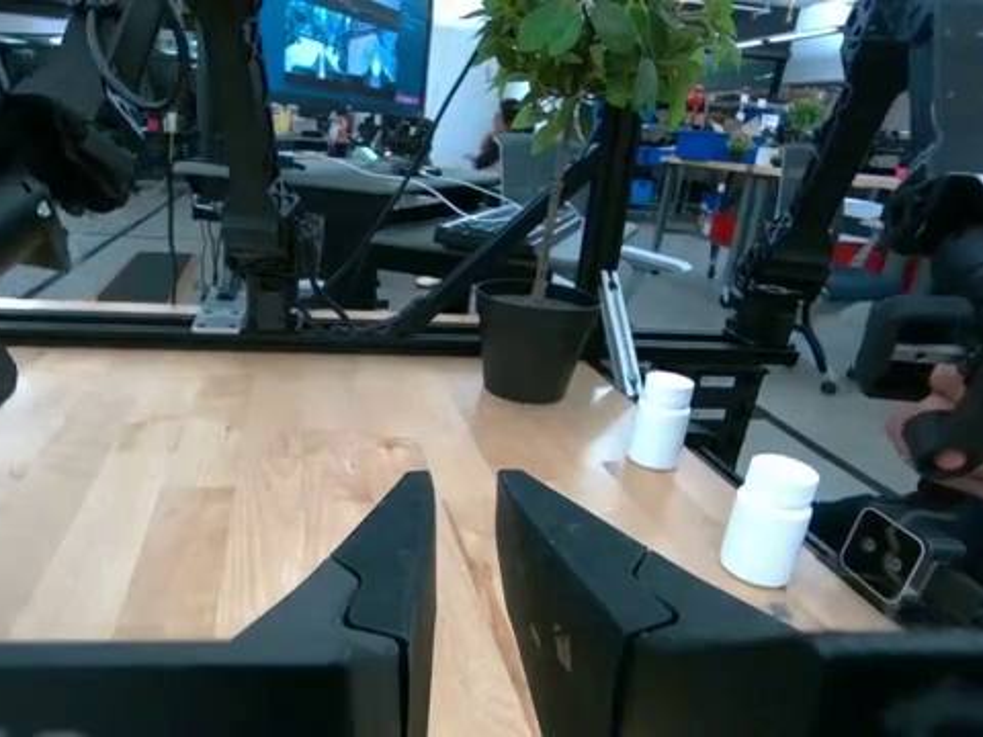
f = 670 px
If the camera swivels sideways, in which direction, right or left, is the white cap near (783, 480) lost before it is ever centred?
Left
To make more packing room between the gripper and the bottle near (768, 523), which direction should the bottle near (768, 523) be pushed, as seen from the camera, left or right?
Right
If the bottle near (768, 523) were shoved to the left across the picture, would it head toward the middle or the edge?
The middle
